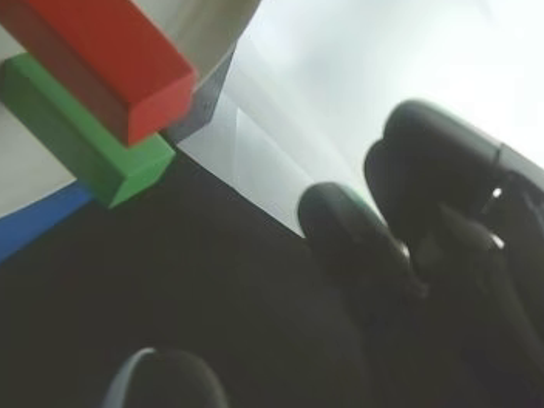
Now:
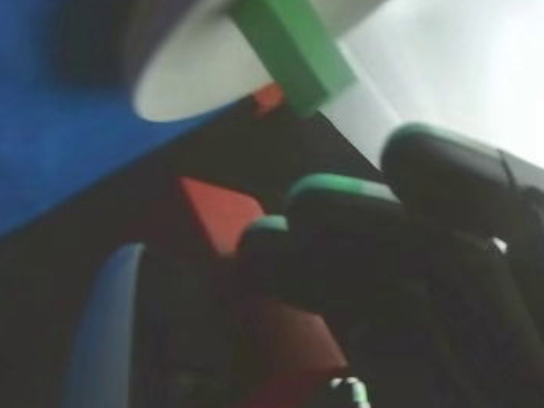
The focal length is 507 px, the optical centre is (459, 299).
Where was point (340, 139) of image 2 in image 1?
[247, 204]
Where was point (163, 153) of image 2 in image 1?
[22, 254]
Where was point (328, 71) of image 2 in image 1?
[122, 148]
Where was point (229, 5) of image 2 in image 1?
out of view
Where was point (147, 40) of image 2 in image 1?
out of view
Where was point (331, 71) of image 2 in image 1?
[127, 147]
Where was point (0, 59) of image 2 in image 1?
out of view
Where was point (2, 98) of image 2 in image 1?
out of view
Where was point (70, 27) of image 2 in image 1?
out of view
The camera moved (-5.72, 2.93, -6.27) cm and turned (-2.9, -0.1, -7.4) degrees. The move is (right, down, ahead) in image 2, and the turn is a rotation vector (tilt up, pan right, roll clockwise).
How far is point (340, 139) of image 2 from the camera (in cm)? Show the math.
In image 1: (247, 204)
Lens distortion: small
Corrected for the turn = (247, 204) rotated by (2.9, 0.1, 7.4) degrees = (261, 150)
Shift in x = 261 − 340 = -79 px
Pixels from centre = 261 − 459 = -198 px
Depth = (focal length × move right − pixels from centre × move ahead) ÷ shift = (507 × (-5.72) − (-198) × (-6.27)) ÷ (-79) = (-2900.04 − 1241.46) ÷ (-79) = -4141.5 ÷ (-79) = 52.4 cm
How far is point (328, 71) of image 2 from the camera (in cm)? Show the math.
In image 1: (122, 148)
Lens distortion: small
Corrected for the turn = (122, 148) rotated by (2.9, 0.1, 7.4) degrees = (141, 77)
Shift in x = 141 − 328 = -187 px
Pixels from centre = 141 − 459 = -318 px
Depth = (focal length × move right − pixels from centre × move ahead) ÷ shift = (507 × (-5.72) − (-318) × (-6.27)) ÷ (-187) = (-2900.04 − 1993.86) ÷ (-187) = -4893.9 ÷ (-187) = 26.2 cm
